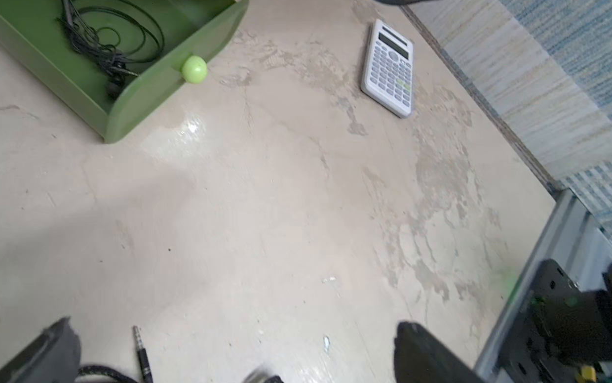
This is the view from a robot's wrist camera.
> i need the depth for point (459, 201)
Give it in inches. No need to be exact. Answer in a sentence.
The z-distance from the camera to point (459, 201) is 19in.
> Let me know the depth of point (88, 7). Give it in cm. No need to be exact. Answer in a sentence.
Point (88, 7) has a depth from the camera of 27cm.
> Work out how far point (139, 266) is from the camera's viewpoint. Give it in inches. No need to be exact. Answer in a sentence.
The estimated depth of point (139, 266) from the camera is 9in.
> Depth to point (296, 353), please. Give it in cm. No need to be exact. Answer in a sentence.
The estimated depth of point (296, 353) from the camera is 28cm.
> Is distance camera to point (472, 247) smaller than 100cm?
yes
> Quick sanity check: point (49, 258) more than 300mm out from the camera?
no
